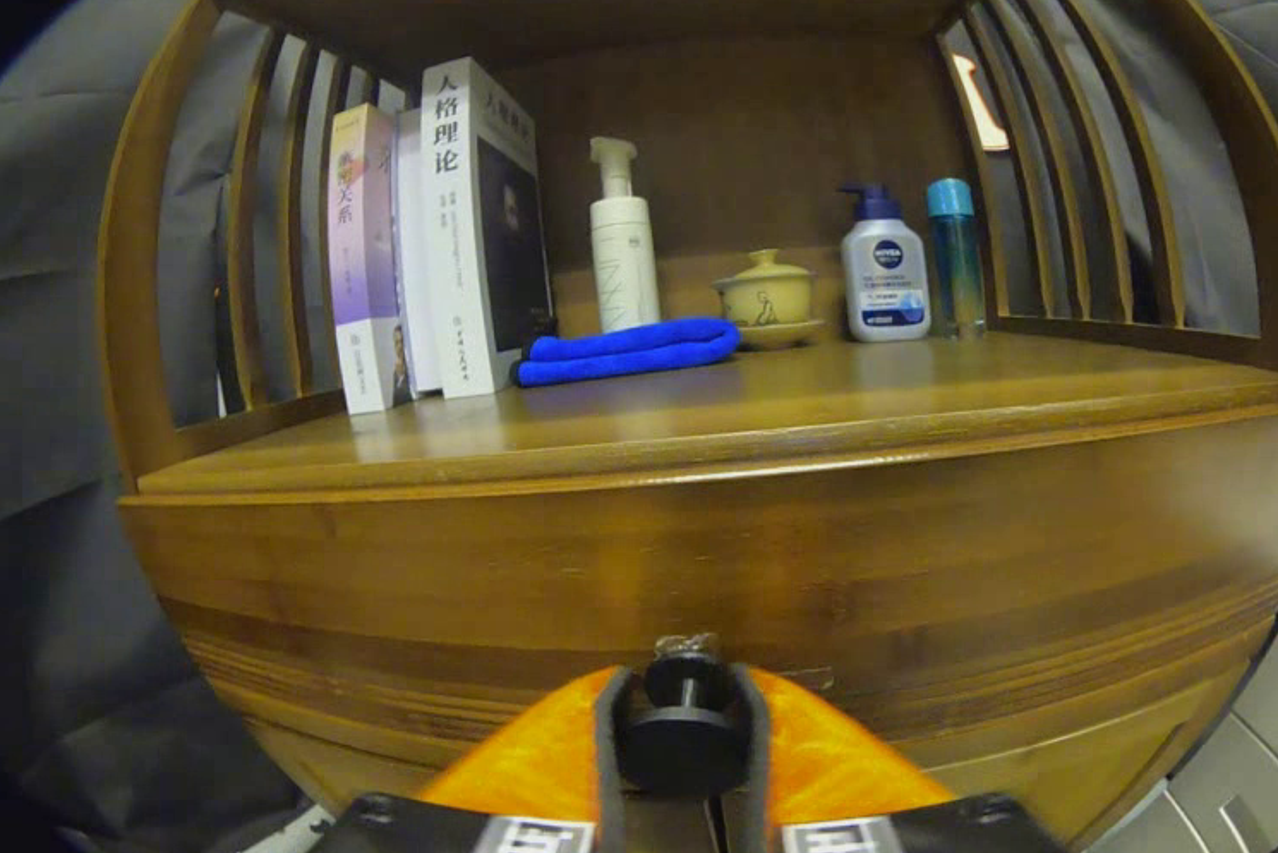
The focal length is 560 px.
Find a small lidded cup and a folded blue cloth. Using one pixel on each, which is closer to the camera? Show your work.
Small lidded cup: at (764, 294), depth ~ 38.0 cm
Folded blue cloth: at (625, 350), depth ~ 33.1 cm
Comparison: 33.1 < 38.0
Closer to the camera: folded blue cloth
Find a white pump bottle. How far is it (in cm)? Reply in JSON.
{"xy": [625, 239], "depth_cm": 36.4}
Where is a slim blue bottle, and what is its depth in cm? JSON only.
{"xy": [952, 253], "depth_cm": 37.2}
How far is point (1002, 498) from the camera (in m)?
0.137
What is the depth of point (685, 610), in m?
0.150
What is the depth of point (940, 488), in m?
0.138
